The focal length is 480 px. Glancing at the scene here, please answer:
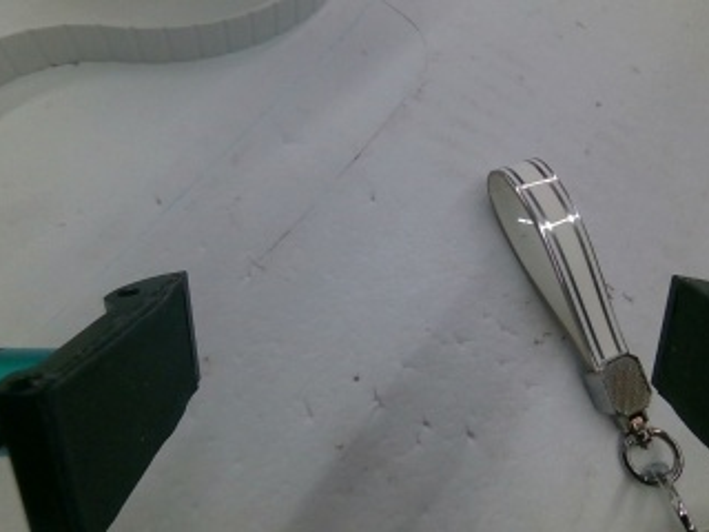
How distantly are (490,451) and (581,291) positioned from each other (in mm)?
57

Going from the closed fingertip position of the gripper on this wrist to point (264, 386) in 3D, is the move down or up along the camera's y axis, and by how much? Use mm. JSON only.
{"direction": "down", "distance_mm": 28}

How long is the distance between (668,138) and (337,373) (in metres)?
0.172

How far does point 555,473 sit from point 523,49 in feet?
0.555

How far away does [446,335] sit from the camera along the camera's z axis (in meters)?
0.155

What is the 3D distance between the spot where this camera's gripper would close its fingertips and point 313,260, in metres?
0.055

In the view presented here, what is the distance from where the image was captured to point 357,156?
0.573 feet

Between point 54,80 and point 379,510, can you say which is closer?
point 379,510

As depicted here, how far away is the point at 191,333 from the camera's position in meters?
0.093

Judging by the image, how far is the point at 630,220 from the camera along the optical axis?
0.594 feet

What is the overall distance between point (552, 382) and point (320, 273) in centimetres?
8.4

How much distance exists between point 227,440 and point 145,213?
7.6 centimetres

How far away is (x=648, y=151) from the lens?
194 mm

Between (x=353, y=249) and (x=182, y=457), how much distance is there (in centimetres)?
8.0

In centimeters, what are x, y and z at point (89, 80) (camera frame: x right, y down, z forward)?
(-9.2, -6.5, 17.2)

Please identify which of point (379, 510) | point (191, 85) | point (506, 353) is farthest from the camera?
point (191, 85)

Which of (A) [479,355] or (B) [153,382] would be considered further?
(A) [479,355]

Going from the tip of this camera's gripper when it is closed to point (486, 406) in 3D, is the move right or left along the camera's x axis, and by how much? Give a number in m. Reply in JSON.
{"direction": "right", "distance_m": 0.026}

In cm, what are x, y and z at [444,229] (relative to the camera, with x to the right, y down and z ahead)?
(3.2, -1.3, 16.9)

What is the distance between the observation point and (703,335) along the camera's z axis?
8.1 cm

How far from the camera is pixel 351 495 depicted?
0.136m

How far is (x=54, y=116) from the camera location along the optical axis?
165 mm

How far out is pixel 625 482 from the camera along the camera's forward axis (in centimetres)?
14.6

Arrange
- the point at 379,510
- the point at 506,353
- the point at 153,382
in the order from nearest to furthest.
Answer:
the point at 153,382
the point at 379,510
the point at 506,353

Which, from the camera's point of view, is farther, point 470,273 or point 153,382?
point 470,273

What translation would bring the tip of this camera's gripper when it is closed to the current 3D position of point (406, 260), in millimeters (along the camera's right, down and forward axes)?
(3, -9, 50)

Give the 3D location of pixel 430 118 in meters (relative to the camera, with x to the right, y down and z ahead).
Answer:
(0.030, -0.057, 0.185)
